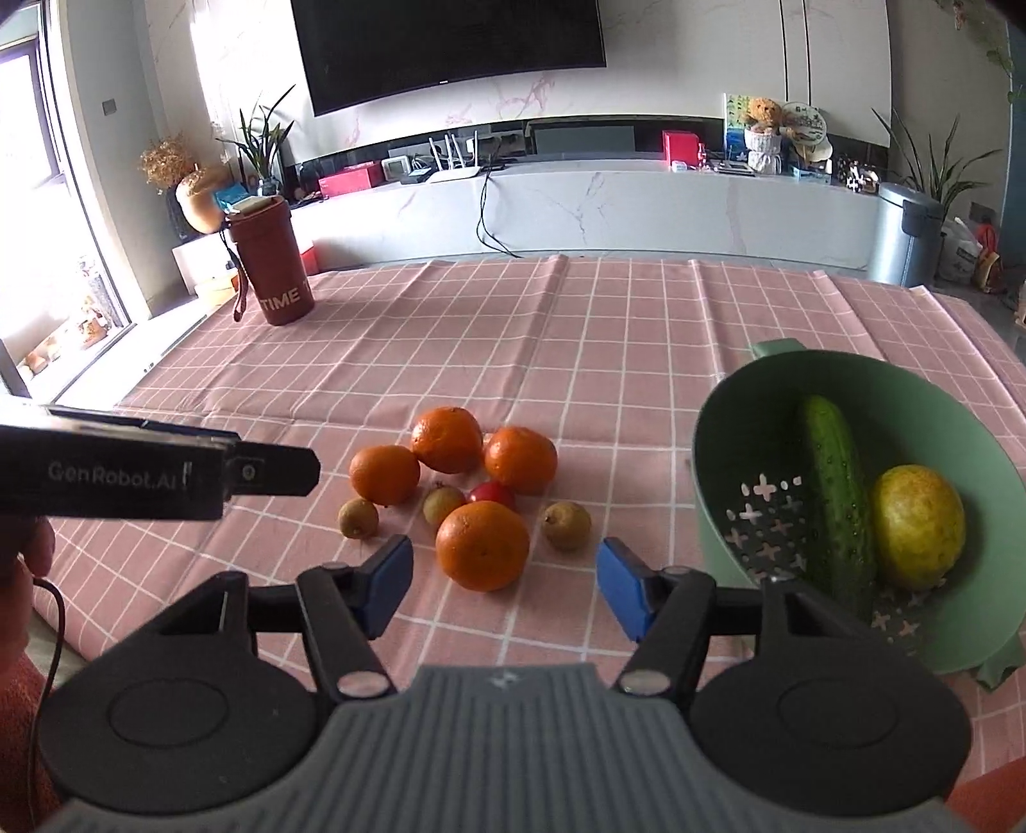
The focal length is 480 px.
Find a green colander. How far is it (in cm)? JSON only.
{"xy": [719, 449], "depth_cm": 22.8}
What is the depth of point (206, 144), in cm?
181.1
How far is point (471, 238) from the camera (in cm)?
175.7
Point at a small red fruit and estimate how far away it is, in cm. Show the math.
Position in the image: (491, 492)
Endpoints: (472, 489), (514, 497)
Apparent span = √((514 - 472)² + (497 - 489)²) = 43 px
Real span ≈ 2.5 cm
Distance = focal length × real span / apparent span = 480 × 2.5 / 43 = 27.9 cm
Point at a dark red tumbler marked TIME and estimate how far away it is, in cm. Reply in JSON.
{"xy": [273, 263], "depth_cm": 51.8}
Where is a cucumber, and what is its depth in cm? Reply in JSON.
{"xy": [837, 500], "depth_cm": 19.7}
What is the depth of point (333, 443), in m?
0.362
